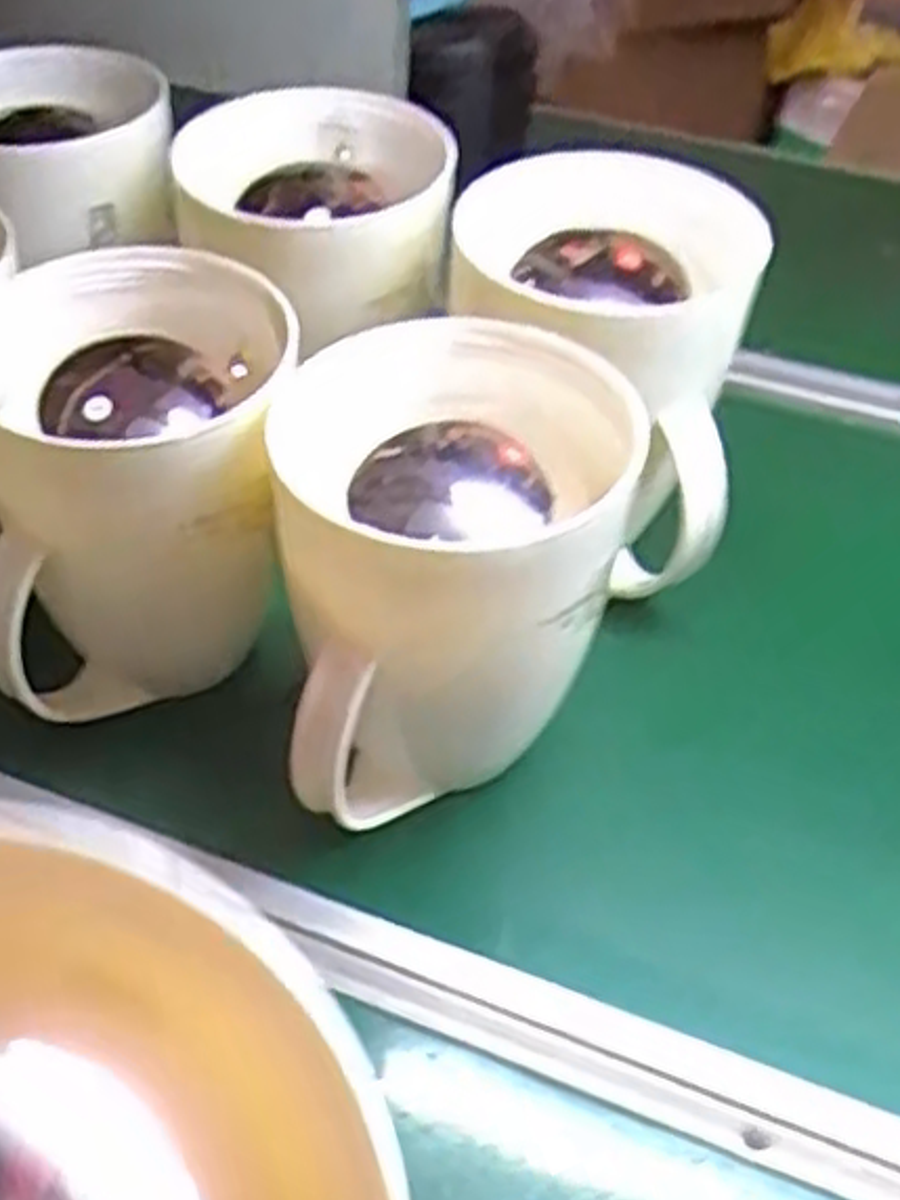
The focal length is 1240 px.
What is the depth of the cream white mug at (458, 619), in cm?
53.4
